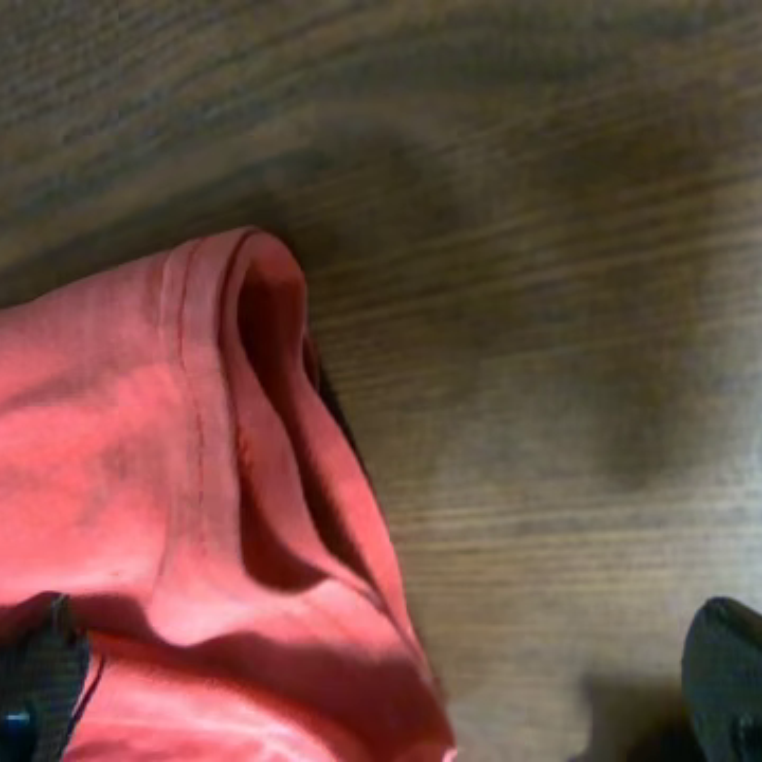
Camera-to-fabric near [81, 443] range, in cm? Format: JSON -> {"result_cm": 13.9}
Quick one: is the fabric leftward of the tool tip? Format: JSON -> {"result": true}
